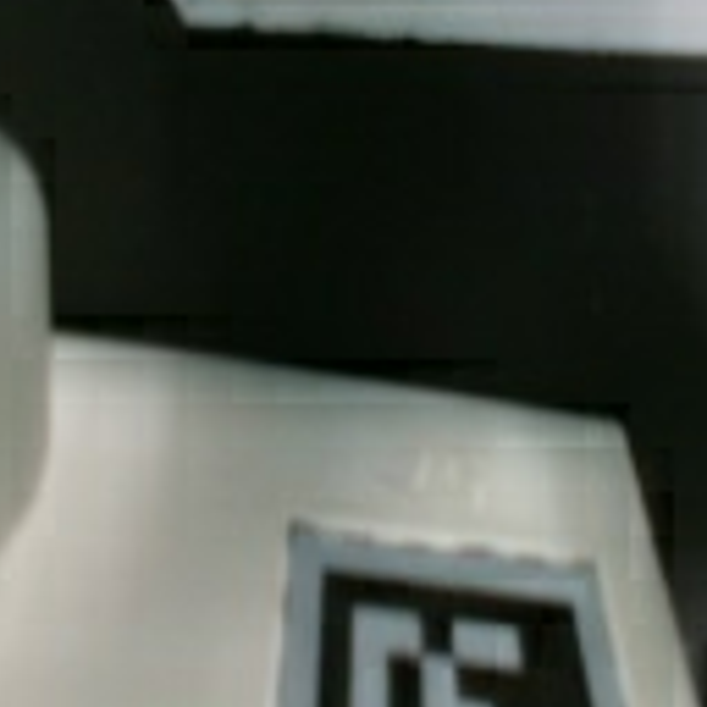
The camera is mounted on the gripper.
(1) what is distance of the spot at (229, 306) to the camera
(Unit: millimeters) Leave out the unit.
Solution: 84
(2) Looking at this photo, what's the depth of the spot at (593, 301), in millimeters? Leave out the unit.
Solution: 83
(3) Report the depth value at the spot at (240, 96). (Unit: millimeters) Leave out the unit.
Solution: 79
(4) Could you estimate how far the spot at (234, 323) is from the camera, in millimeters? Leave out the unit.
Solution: 85
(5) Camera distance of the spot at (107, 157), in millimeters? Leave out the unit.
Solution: 81
